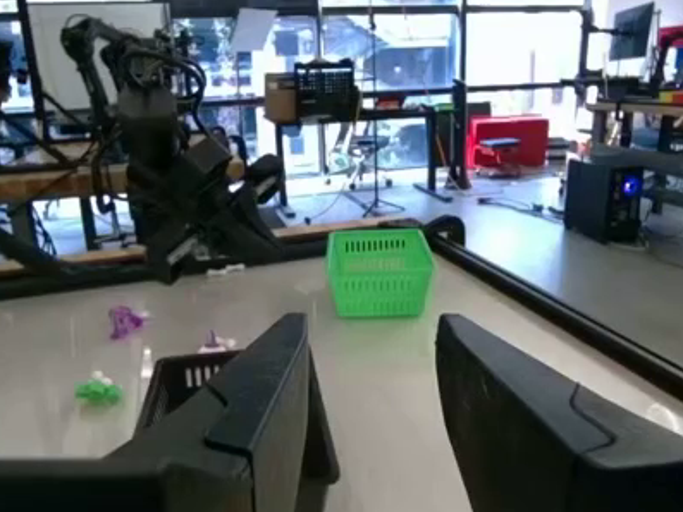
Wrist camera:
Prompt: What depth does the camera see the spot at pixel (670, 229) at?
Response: ~3.49 meters

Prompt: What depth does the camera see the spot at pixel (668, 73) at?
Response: ~2.90 meters

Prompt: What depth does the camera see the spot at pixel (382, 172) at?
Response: ~4.23 meters

